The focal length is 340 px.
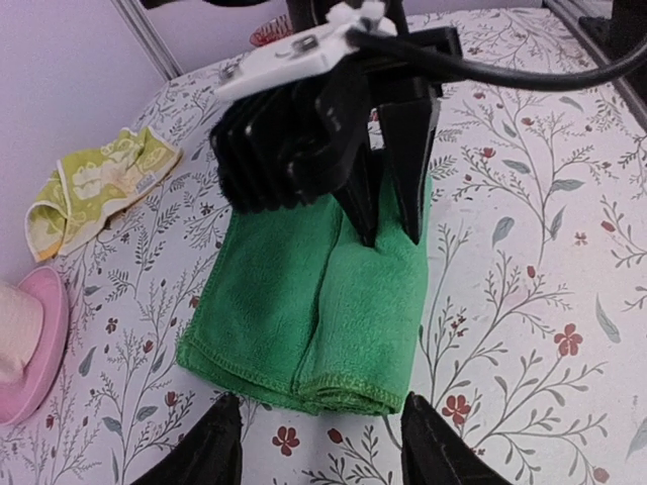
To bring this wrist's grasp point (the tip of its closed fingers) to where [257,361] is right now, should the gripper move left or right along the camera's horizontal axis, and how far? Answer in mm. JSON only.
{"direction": "left", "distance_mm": 37}

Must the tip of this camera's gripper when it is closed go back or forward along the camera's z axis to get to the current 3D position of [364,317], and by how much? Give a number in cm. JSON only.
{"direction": "forward", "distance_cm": 5.3}

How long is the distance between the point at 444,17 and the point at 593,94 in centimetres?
25.7

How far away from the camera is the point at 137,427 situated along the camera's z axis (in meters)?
0.20

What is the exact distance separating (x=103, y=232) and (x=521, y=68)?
50.9 cm

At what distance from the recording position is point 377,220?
186mm

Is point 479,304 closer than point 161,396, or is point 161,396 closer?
point 479,304

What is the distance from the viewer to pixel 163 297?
267mm

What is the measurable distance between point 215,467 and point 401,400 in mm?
87

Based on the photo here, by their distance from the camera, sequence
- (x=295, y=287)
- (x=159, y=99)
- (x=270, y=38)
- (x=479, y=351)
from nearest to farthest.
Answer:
(x=479, y=351) < (x=295, y=287) < (x=270, y=38) < (x=159, y=99)

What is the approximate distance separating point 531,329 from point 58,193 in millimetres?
554

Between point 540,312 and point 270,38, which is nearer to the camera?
point 540,312

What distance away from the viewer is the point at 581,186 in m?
0.20

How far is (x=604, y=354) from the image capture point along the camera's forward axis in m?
0.14

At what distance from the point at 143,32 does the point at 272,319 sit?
66.6 centimetres

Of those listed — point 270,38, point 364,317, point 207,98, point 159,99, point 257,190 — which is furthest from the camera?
point 159,99

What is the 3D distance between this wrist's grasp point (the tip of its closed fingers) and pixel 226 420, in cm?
2.9

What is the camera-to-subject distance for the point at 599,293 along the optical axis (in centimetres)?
15.6

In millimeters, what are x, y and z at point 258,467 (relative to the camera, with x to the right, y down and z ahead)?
(-36, 133, 168)

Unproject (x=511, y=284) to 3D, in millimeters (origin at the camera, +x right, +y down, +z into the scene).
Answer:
(113, 28, 182)

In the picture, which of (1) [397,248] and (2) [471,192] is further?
(2) [471,192]

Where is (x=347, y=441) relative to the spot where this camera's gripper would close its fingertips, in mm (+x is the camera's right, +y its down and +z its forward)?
(14, 58, 70)

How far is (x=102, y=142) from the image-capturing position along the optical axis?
504 millimetres

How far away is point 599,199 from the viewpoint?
187mm

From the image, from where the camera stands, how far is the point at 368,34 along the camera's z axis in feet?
0.26

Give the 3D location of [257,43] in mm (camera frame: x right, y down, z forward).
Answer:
(-89, -270, 425)

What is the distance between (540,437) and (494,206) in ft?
0.49
